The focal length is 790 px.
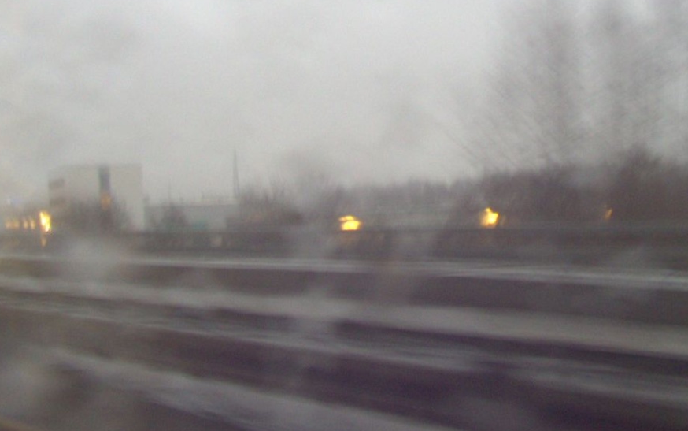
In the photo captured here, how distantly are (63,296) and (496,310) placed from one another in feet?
16.5

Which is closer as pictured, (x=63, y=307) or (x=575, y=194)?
(x=63, y=307)

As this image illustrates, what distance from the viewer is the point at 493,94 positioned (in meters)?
24.6

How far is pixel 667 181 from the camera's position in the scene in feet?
66.4

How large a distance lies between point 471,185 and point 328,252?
19.9ft

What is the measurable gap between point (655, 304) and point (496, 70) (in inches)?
798

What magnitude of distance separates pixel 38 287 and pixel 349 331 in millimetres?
4381

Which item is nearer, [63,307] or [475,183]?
[63,307]

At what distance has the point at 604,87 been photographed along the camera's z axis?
828 inches

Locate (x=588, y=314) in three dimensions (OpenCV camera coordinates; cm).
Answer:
(108, 43, 344)

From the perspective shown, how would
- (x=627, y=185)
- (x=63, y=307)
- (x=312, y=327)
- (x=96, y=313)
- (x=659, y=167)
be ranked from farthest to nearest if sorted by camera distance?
(x=659, y=167) → (x=627, y=185) → (x=312, y=327) → (x=63, y=307) → (x=96, y=313)

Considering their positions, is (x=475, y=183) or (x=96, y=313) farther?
(x=475, y=183)

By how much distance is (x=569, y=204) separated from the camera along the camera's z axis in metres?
23.3

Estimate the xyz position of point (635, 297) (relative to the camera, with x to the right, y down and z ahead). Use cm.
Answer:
(125, 34, 333)

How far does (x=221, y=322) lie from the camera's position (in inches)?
476

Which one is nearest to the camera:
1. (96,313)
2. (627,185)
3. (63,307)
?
(96,313)

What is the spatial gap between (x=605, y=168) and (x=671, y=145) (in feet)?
6.29

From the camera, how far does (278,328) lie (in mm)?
11065

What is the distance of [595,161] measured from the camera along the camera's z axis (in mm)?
23170

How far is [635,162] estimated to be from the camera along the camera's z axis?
2215 cm

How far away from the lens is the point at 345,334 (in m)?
10.3

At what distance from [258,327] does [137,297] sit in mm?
4870

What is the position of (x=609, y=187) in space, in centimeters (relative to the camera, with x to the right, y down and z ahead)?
(817, -85, 2391)
